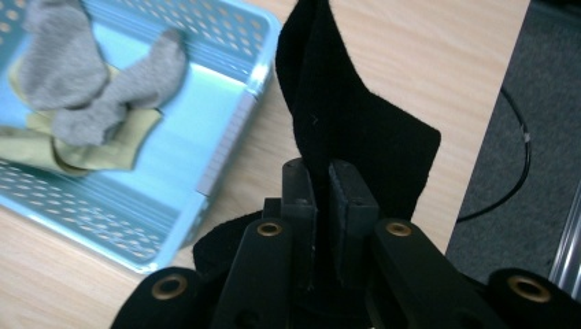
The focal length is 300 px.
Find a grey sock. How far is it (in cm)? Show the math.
Location: (145, 84)
Opposite edges: (65, 140), (184, 52)
Size in pixels = √((184 - 65)² + (140 - 52)²) = 148 px
Real size ≈ 13.5 cm
Depth = focal length · real size / size in pixels = 300 · 13.5 / 148 = 27.4 cm
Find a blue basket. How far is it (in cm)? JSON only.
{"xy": [129, 213], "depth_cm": 28.6}
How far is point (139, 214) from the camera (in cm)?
28.7
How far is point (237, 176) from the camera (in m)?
0.292
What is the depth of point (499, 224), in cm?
90.9
